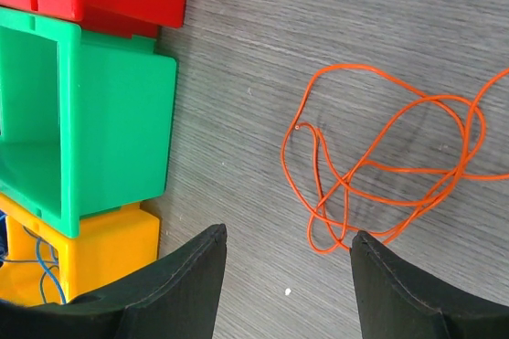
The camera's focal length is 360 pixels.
Counting pixel columns from the left edge, does the red bin seen at (126, 5) come after the middle column?
(A) no
(B) yes
(A) no
With 12 o'clock as straight ahead, which is closer to the direction of the yellow bin seen at (116, 243) for a viewer at the camera looking where it looks: 9 o'clock or 3 o'clock?
(A) 9 o'clock
(B) 3 o'clock
(A) 9 o'clock
Between saying the red bin seen at (126, 5) is on the photo's right and saying it is on the photo's left, which is accurate, the second or the first?
(A) the second
(B) the first
(A) the second
Splitting the image down the middle, would the left piece hold less or more of the green bin seen at (88, 97) than the right piece?
(A) more
(B) less
(A) more
